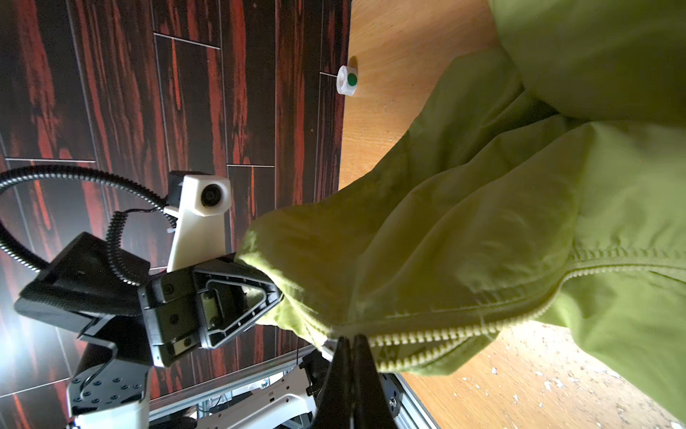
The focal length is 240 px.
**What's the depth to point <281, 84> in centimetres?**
Point <281, 84> lies at roughly 58.3 cm from the camera.

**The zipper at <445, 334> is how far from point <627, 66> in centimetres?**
Point <627, 66> and the zipper at <445, 334> sit about 20.9 cm from each other.

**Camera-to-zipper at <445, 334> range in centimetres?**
The camera is separated from the zipper at <445, 334> by 10.9 cm.

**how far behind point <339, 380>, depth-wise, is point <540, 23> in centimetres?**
Relative to the camera, point <540, 23> is deeper than point <339, 380> by 13.1 cm.

